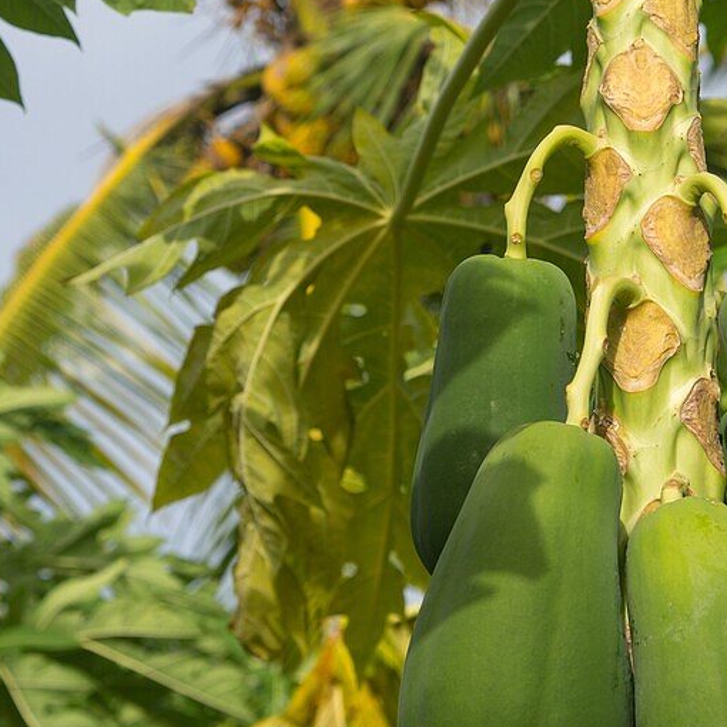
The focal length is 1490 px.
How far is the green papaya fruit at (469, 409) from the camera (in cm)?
122.9
